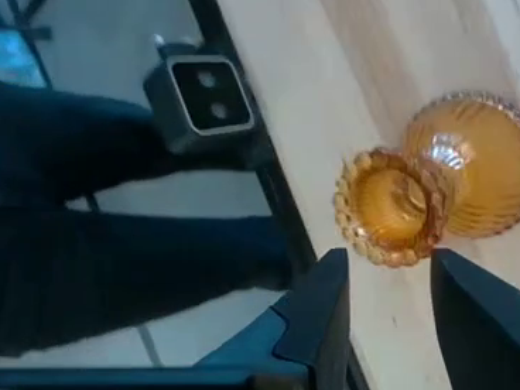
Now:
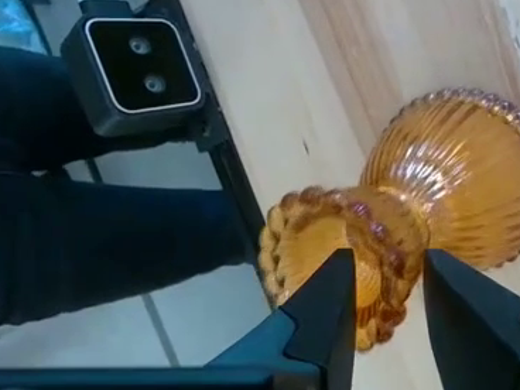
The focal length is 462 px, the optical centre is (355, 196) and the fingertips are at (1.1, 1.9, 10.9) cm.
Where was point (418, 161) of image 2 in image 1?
[441, 145]
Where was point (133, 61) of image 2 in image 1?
[202, 93]
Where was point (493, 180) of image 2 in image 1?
[498, 161]
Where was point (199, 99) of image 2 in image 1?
[252, 122]
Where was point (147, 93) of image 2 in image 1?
[213, 118]
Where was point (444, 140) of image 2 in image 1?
[460, 130]
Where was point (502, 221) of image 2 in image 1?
[503, 195]
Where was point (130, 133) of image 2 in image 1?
[196, 152]
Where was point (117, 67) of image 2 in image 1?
[191, 97]
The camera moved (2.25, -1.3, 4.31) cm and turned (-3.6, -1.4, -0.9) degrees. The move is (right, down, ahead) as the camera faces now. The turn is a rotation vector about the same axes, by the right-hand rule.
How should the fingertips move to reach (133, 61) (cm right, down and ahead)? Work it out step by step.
In image 1: (202, 93)
Lens distortion: small
Corrected for the turn = (202, 93) rotated by (3.6, 1.4, 0.9) degrees = (214, 61)
Disparity in x = 214 - 133 = 81 px
Pixels from centre = 214 - 355 = -141 px
Depth = (focal length * move right - pixels from centre * move ahead) / disparity = (462 * 2.25 - (-141) * 4.31) / 81 = (1039.5 - (-607.71)) / 81 = 1647.21 / 81 = 20.3 cm
Right of the camera = (x - centre x) * depth / focal length = (133 - 355) * 20.3 / 462 = -9.8 cm
Down from the camera = (y - centre y) * depth / focal length = (61 - 196) * 20.3 / 462 = -5.9 cm
Offset = (right, down, depth) - fingertips = (-9.8, -5.9, 20.3) - (1.1, 1.9, 10.9) = (-10.9, -7.8, 9.4) cm
Would the fingertips close on that exact spot? no
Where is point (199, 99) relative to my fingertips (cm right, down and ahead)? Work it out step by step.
In image 1: (252, 122)
Lens distortion: small
Corrected for the turn = (252, 122) rotated by (3.6, 1.4, 0.9) degrees = (264, 91)
Disparity in x = 264 - 199 = 65 px
Pixels from centre = 264 - 355 = -91 px
Depth = (focal length * move right - pixels from centre * move ahead) / disparity = (462 * 2.25 - (-91) * 4.31) / 65 = (1039.5 - (-392.21)) / 65 = 1431.71 / 65 = 22.0 cm
Right of the camera = (x - centre x) * depth / focal length = (199 - 355) * 22.0 / 462 = -7.4 cm
Down from the camera = (y - centre y) * depth / focal length = (99 - 196) * 22.0 / 462 = -4.6 cm
Offset = (right, down, depth) - fingertips = (-7.4, -4.6, 22.0) - (1.1, 1.9, 10.9) = (-8.5, -6.5, 11.1) cm
Would the fingertips close on that exact spot? no
